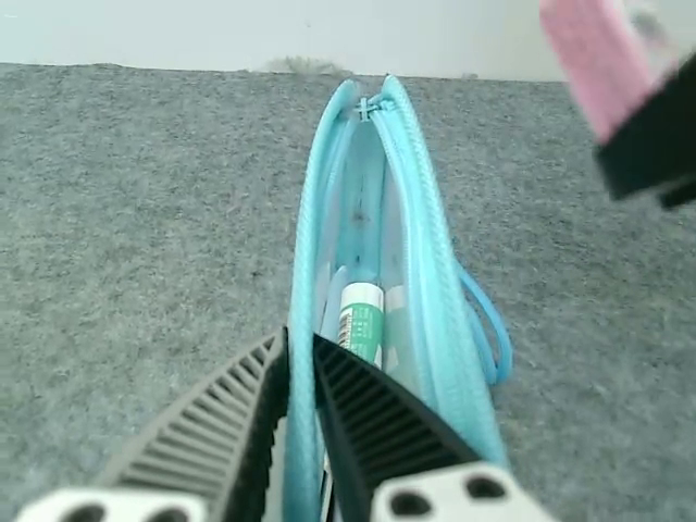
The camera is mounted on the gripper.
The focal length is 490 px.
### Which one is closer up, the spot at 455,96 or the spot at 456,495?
The spot at 456,495 is the nearer one.

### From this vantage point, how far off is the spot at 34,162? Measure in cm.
The depth is 43.8cm.

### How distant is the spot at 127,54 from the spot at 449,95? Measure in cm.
About 37.1cm apart.

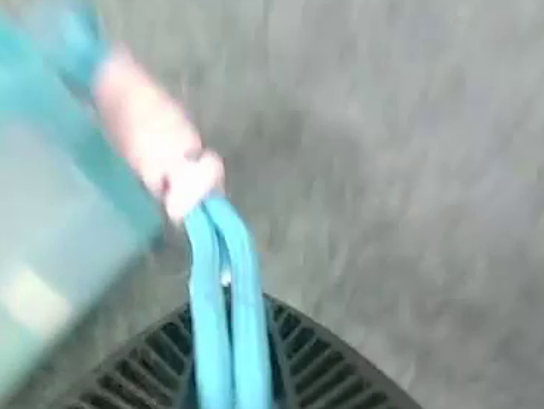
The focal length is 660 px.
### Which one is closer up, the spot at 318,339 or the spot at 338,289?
The spot at 318,339 is the nearer one.

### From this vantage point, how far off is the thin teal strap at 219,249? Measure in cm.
The depth is 12.7cm.

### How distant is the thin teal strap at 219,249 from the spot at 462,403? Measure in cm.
About 13.1cm apart.

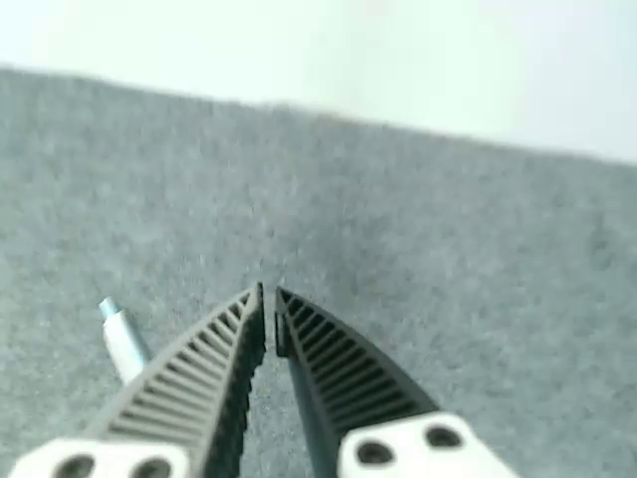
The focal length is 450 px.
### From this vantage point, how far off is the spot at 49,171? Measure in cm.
The depth is 28.5cm.

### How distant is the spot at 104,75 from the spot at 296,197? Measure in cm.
About 15.6cm apart.

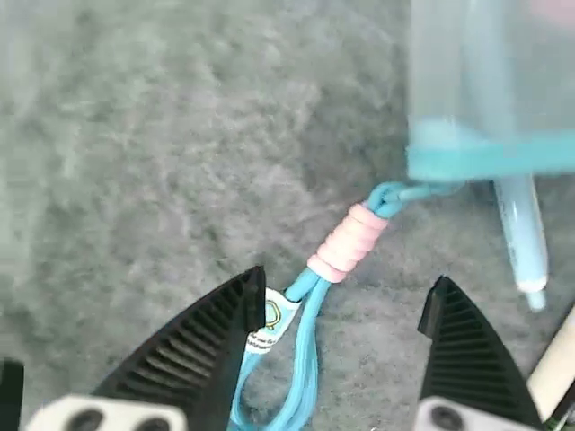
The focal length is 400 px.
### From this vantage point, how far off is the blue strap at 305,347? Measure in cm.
The depth is 17.0cm.

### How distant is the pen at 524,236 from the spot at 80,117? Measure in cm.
About 17.1cm apart.

